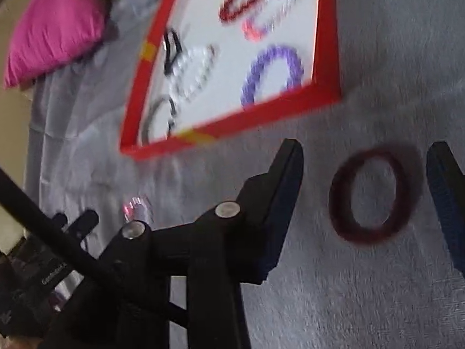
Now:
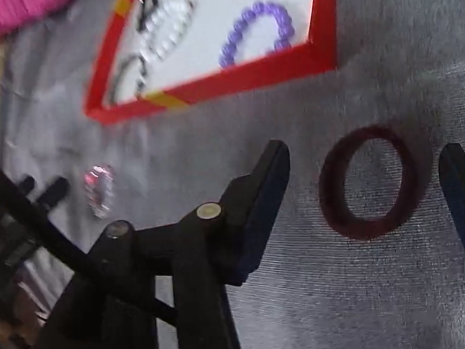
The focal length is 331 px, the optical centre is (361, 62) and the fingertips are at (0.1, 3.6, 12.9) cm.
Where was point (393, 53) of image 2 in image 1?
[387, 84]
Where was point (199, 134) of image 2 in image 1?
[226, 166]
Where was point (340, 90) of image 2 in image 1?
[344, 120]
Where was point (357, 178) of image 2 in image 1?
[361, 194]
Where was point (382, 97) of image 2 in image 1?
[379, 124]
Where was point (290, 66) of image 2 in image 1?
[301, 102]
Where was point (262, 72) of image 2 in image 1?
[278, 107]
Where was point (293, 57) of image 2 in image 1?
[303, 93]
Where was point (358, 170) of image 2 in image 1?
[361, 188]
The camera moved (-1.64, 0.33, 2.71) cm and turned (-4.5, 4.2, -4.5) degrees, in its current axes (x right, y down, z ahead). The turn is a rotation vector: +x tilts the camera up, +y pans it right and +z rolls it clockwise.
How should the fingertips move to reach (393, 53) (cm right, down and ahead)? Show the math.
Match in image 1: (387, 84)
Lens distortion: small
With the camera's turn undone = (387, 84) rotated by (4.5, -4.2, 4.5) degrees = (362, 59)
Parallax in x = 362 - 393 = -31 px
Pixels from centre = 362 - 361 = 1 px
Depth = (focal length · move right - pixels from centre · move ahead) / parallax = (331 · (-1.64) - 1 · 2.71) / (-31) = (-542.84 - 2.71) / (-31) = -545.55 / (-31) = 17.6 cm
Right of the camera = (x - centre x) · depth / focal length = (393 - 361) · 17.6 / 331 = 1.7 cm
Down from the camera = (y - centre y) · depth / focal length = (53 - 62) · 17.6 / 331 = -0.5 cm
Offset = (right, down, depth) - fingertips = (1.7, -0.5, 17.6) - (0.1, 3.6, 12.9) = (1.6, -4.1, 4.7) cm
If I closed now, would that point be between the fingertips? no
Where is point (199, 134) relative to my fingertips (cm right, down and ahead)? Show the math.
Match in image 1: (226, 166)
Lens distortion: too large to triangulate
Depth ≈ 19.8 cm
Right of the camera ≈ -10.9 cm
Down from the camera ≈ 4.9 cm
Offset = (right, down, depth) - fingertips = (-10.9, 4.9, 19.8) - (0.1, 3.6, 12.9) = (-11.0, 1.3, 6.9) cm
If I closed now, would that point be between the fingertips? no
